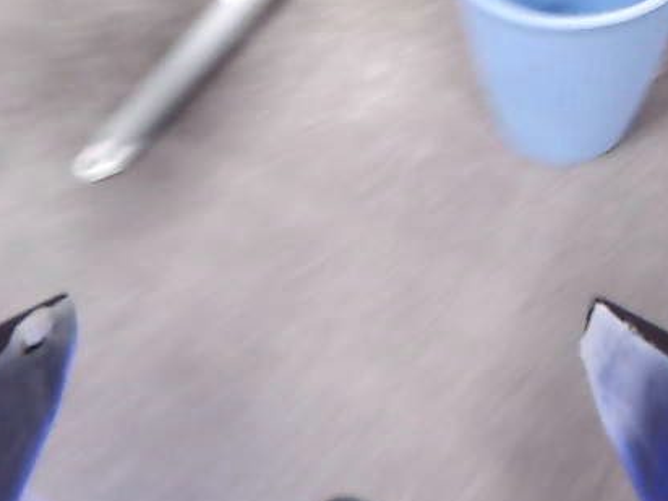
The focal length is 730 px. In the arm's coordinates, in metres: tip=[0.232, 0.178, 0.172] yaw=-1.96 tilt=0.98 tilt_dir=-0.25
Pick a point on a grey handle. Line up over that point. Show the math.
Grey handle: pixel (244, 0)
Where the gripper would land: (414, 492)
Offset right in the picture ≈ -0.072 m
Offset up in the picture ≈ 0.232 m
Picture right, in the arm's axes = (cos(yaw), sin(yaw)) = (cos(-1.96), sin(-1.96)) = (-0.379, -0.925)
Picture up, in the arm's axes = (-sin(yaw), cos(yaw)) = (0.925, -0.379)
Move = offset right × picture right + offset up × picture up = -0.072 × (-0.379, -0.925) + 0.232 × (0.925, -0.379) = (0.242, -0.021) m
Goal = tip + move = (0.232, 0.178) + (0.242, -0.021) = (0.474, 0.157) m
Length of the move = √(0.242² + (-0.021)²) = 0.243 m
Lined up already (within 0.02 m)? 0.243 ≥ 0.02, so no
